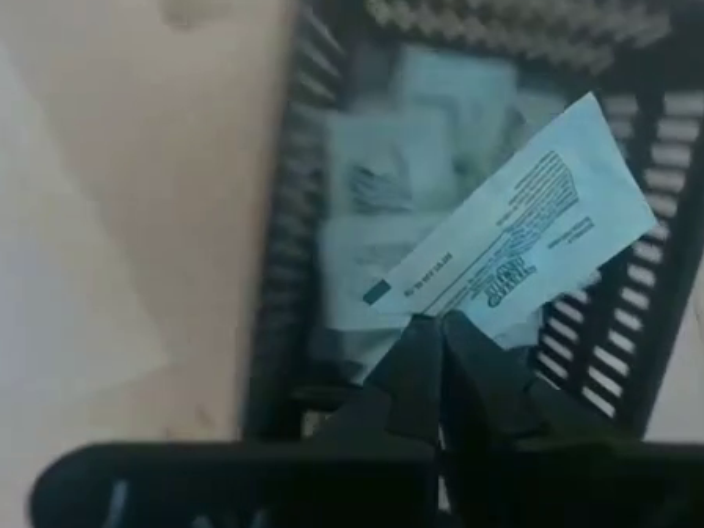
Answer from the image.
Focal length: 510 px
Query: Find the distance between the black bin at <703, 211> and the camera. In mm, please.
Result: 126mm
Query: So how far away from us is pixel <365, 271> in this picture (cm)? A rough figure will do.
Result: 16cm
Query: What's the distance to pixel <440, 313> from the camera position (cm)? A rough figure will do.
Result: 15cm
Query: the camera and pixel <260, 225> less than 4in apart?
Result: no
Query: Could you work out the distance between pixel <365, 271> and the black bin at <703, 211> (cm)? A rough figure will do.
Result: 9cm
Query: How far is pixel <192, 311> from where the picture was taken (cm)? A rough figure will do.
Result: 18cm
